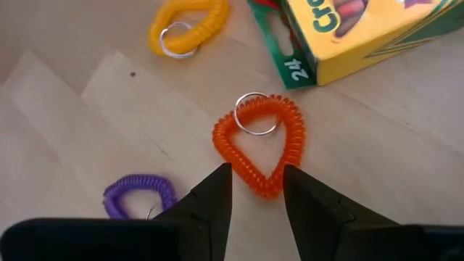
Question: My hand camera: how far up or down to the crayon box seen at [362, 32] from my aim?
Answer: up by 61 millimetres

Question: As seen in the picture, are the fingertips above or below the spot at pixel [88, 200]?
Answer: above

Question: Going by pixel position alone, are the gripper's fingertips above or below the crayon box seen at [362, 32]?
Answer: below

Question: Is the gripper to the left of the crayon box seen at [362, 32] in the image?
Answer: yes

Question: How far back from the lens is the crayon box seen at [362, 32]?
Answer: approx. 94 millimetres

